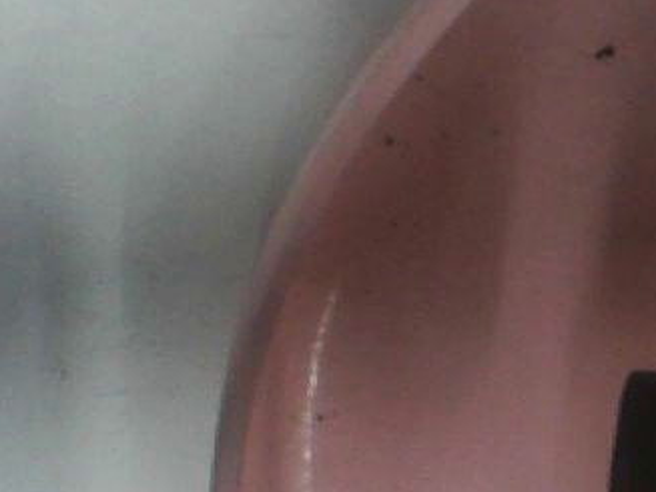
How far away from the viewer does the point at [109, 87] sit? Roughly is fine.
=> I'd say 138 mm.
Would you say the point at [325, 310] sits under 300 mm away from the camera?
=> Yes
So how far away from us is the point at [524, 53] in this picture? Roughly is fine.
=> The camera is 134 mm from the point at [524, 53].
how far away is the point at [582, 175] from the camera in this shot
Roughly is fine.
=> Depth: 142 mm.
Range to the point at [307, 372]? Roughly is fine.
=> Approximately 144 mm.
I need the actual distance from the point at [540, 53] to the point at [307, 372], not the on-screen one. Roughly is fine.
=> About 54 mm.
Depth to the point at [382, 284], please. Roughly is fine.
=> Maybe 142 mm.
